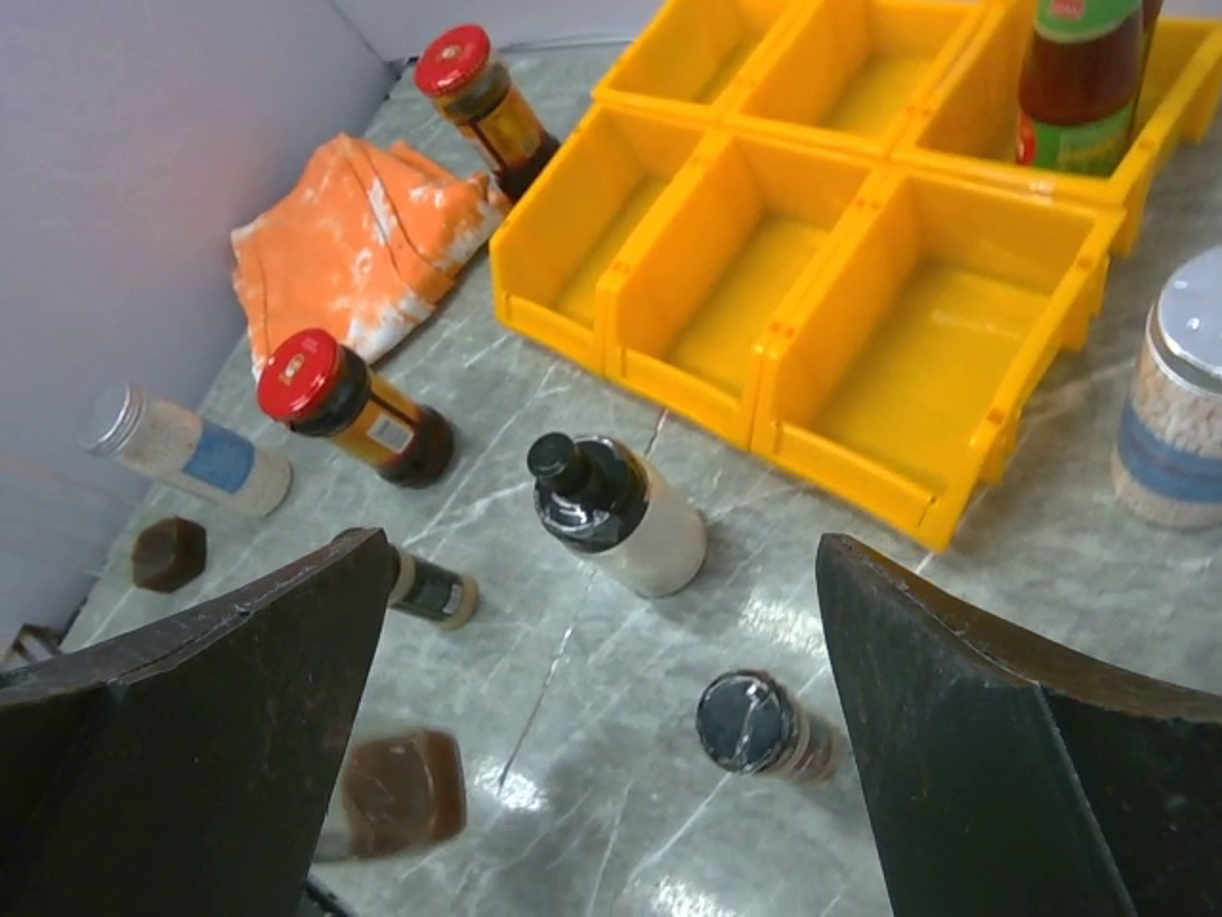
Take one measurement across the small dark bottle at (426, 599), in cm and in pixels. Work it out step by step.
True size ~ 3.5 cm
Endpoints: (419, 618), (439, 566)
Size in the image = sqrt((439 - 419)**2 + (618 - 566)**2) = 56 px
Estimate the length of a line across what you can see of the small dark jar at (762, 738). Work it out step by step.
True size ~ 3.7 cm
Endpoints: (757, 773), (773, 679)
Size in the image = sqrt((773 - 757)**2 + (773 - 679)**2) = 95 px
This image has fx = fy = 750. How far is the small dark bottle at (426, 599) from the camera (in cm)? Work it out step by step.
Distance from the camera = focal length * true size / size in the image = 750 * 3.5 / 56 = 46.9 cm
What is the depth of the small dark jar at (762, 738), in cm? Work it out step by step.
Distance from the camera = focal length * true size / size in the image = 750 * 3.7 / 95 = 29.2 cm
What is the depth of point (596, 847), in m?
0.415
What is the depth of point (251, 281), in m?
0.732
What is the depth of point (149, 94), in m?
0.702
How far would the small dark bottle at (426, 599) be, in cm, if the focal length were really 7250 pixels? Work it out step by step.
Distance from the camera = focal length * true size / size in the image = 7250 * 3.5 / 56 = 453.1 cm
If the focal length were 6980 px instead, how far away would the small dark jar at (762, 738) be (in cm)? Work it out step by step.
Distance from the camera = focal length * true size / size in the image = 6980 * 3.7 / 95 = 271.9 cm
